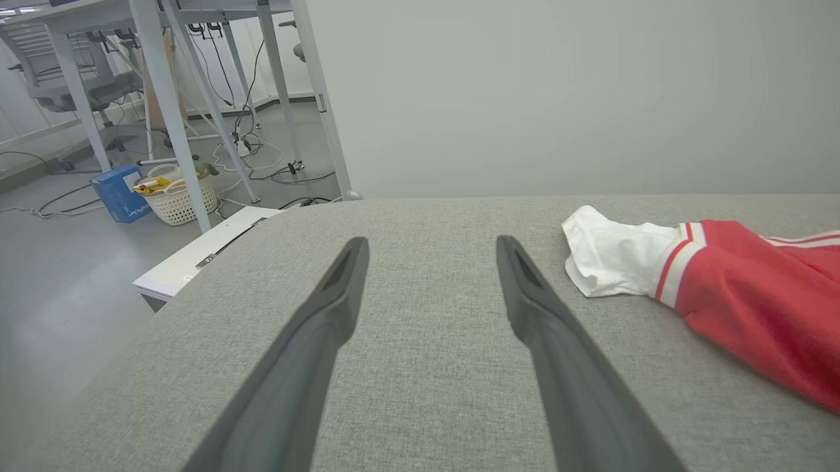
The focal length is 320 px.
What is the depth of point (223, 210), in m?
1.304
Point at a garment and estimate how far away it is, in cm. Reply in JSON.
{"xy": [748, 284], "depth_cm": 17.5}
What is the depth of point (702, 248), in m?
0.206
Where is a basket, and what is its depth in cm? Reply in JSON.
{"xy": [170, 204], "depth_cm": 116.5}
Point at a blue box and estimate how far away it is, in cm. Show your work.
Pixel: (126, 205)
Edge pixels: (111, 169), (136, 219)
Span in the image = √((136 − 111)² + (219 − 169)²) = 56 px
Physical span ≈ 21.7 cm
Distance from the camera = focal length × physical span ÷ span in the image = 320 × 21.7 ÷ 56 = 124.0 cm
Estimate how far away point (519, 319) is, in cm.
8.3
